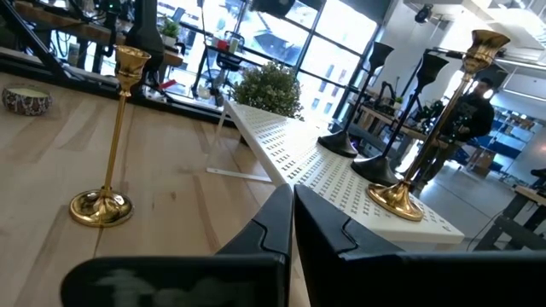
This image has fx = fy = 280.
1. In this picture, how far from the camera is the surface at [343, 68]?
388 cm
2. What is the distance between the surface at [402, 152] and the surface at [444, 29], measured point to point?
212 cm
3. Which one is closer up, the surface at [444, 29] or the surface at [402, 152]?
the surface at [402, 152]
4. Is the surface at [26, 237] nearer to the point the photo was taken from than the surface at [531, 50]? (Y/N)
Y
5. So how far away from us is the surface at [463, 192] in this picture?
337 cm
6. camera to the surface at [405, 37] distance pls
359 cm
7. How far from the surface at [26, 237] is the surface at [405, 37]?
419 cm
